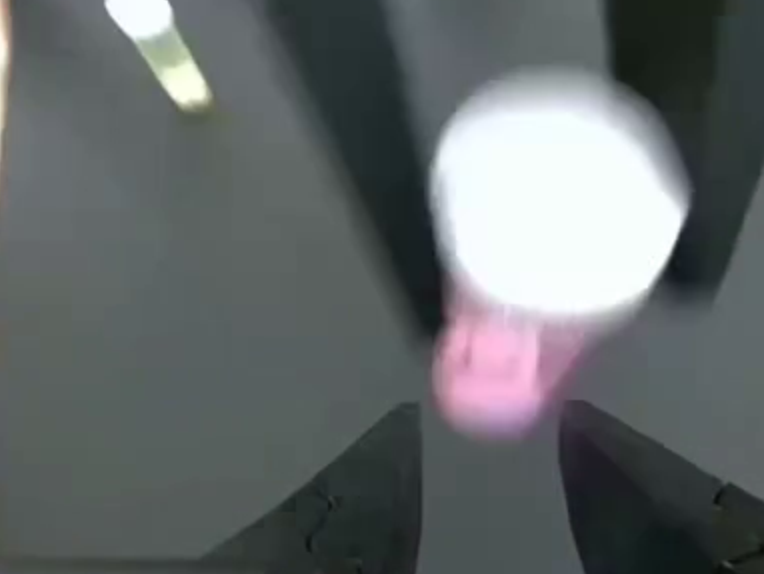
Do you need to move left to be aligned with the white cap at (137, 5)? Yes
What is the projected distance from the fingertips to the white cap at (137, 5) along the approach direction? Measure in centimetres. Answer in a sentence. In the pointing direction, the distance still to close between the jaws and the white cap at (137, 5) is 26.0 cm.
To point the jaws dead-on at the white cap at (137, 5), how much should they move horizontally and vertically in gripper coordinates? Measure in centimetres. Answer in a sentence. The sideways and vertical offset from the gripper's axis to the white cap at (137, 5) is 15.7 cm to the left and 8.8 cm up.
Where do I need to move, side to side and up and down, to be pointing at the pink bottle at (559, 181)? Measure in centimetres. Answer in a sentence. Relative to where the gripper currently aims, the pink bottle lies 0.4 cm to the right and 4.5 cm up.
